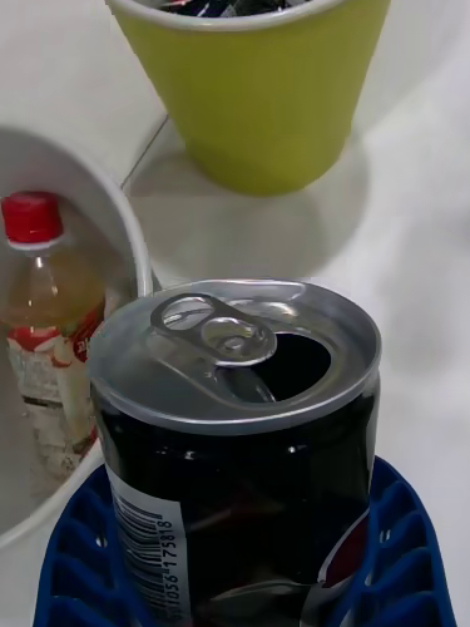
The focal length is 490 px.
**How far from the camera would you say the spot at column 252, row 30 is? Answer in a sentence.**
The spot at column 252, row 30 is at a depth of 232 mm.

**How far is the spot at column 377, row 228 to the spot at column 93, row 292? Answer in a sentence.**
A string stretched from the spot at column 377, row 228 to the spot at column 93, row 292 would measure 264 mm.

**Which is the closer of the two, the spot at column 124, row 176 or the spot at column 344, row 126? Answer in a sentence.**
In the depth comparison of the spot at column 124, row 176 and the spot at column 344, row 126, the closer one is the spot at column 344, row 126.

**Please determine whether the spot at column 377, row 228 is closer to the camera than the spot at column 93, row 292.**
no

